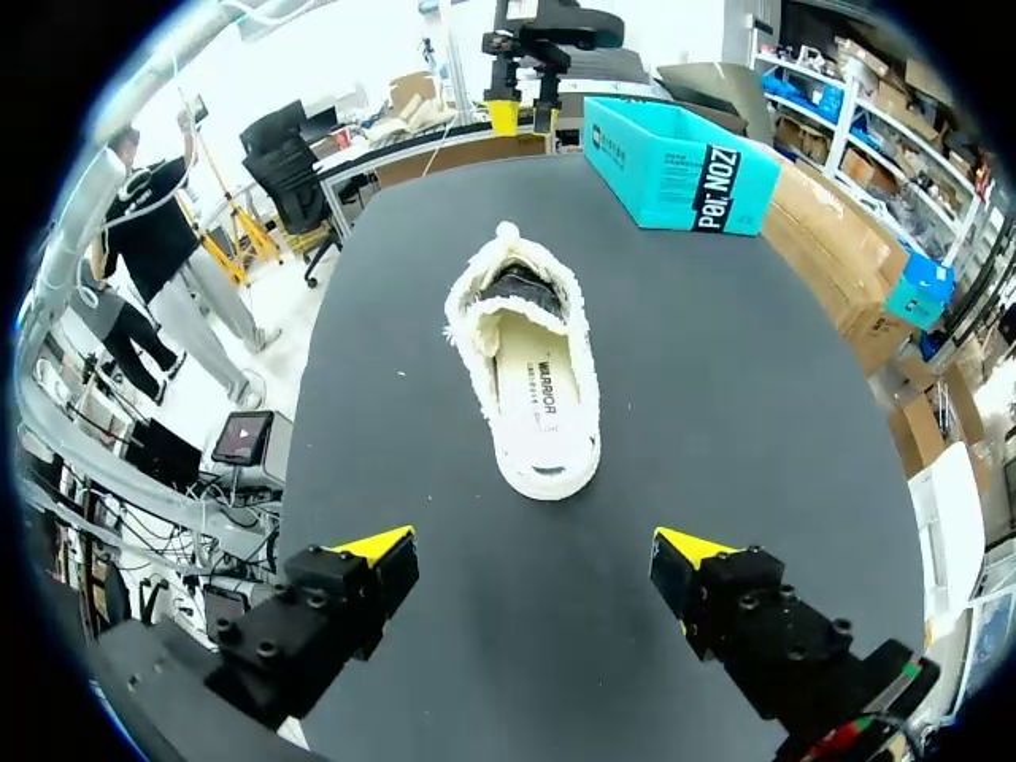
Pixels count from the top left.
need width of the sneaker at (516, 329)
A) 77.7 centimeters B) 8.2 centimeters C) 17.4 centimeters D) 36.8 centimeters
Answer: B)
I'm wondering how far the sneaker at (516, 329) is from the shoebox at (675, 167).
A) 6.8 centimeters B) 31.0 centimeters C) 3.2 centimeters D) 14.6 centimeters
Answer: B)
